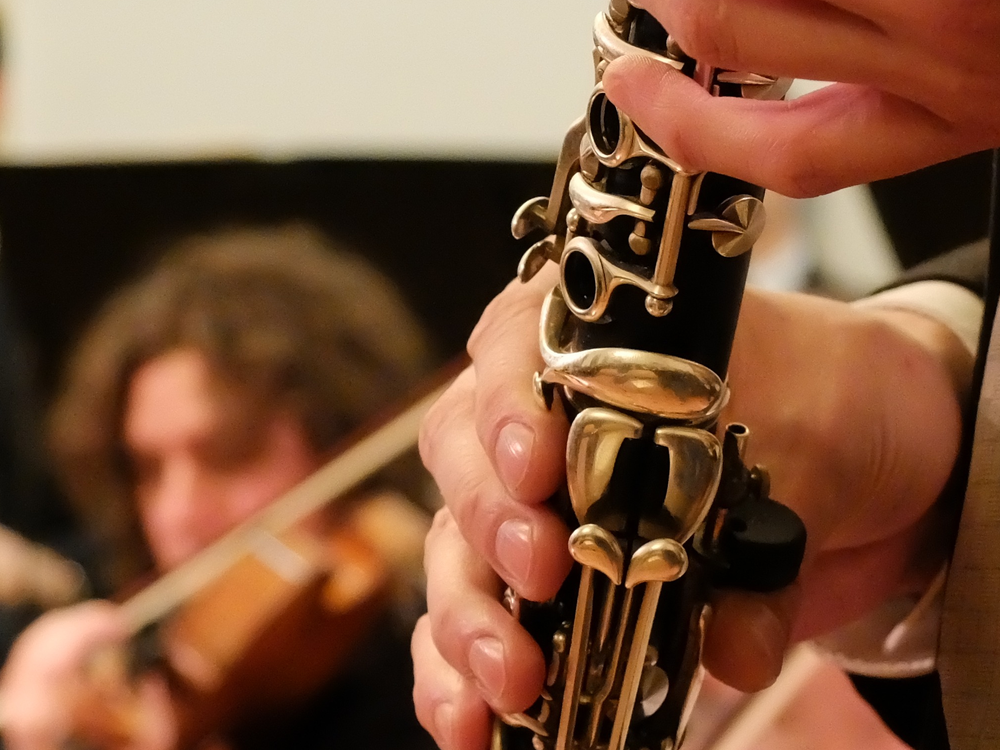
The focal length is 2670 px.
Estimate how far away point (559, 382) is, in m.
1.125
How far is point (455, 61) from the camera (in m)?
3.321
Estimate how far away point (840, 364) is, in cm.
118.8
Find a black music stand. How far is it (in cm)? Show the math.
Position in the image: (193, 198)
Opposite edges: (5, 238), (546, 189)
Size in the image = sqrt((546 - 5)**2 + (238 - 189)**2) = 543 px
Actual size ~ 49.0 cm
Distance = focal length * actual size / size in the image = 2670 * 49.0 / 543 = 240.9 cm
